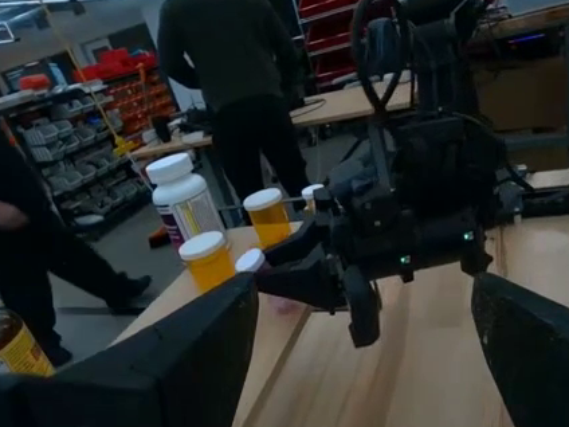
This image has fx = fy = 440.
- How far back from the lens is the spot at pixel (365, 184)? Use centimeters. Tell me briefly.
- Somewhere near 33.4 cm.
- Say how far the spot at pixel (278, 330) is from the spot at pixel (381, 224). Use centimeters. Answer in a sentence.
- They're about 13.2 cm apart.
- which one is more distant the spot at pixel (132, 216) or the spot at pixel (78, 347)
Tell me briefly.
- Probably the spot at pixel (132, 216).
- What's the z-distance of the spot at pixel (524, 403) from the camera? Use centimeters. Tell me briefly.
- Looks like 8.0 cm.
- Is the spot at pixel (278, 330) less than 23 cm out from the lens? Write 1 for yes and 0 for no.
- 0
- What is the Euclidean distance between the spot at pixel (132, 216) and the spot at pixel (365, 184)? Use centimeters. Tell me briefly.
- 439.9 cm or so.
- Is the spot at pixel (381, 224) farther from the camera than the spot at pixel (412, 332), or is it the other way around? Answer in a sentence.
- The spot at pixel (412, 332) is further.
